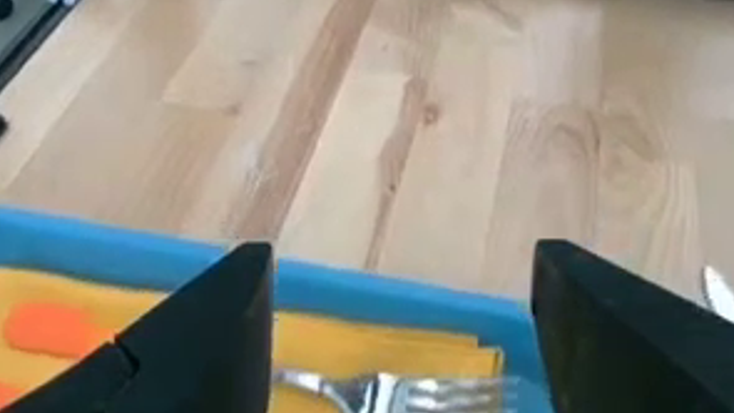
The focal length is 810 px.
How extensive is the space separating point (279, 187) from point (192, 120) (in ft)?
0.226

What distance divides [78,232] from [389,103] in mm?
177

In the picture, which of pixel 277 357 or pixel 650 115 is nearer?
pixel 277 357

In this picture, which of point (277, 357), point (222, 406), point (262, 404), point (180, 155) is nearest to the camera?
point (222, 406)

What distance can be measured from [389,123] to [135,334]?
0.353m

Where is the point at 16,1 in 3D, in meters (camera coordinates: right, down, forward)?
(-0.849, -0.495, 1.864)

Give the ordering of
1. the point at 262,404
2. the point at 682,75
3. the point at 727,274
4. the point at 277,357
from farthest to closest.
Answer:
the point at 682,75 → the point at 727,274 → the point at 277,357 → the point at 262,404

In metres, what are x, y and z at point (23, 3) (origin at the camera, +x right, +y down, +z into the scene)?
(-0.827, -0.487, 1.855)

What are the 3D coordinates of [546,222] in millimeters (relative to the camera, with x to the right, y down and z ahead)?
(82, 7, 381)

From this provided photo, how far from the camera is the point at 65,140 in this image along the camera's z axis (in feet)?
1.348

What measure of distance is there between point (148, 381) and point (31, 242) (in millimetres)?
304

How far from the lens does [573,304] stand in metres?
0.094

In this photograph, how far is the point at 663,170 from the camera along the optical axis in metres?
0.404

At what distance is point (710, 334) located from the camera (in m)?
0.079

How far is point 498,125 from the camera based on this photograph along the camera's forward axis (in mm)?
423

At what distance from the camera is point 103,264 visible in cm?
33.9

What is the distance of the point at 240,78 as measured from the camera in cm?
44.7

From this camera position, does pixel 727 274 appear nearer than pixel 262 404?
No

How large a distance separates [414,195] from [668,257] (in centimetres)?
11.6

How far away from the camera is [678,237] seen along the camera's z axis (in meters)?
0.376

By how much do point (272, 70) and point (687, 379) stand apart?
1.311 ft

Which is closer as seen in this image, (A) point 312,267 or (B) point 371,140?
(A) point 312,267

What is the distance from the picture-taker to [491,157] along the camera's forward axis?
16.05 inches
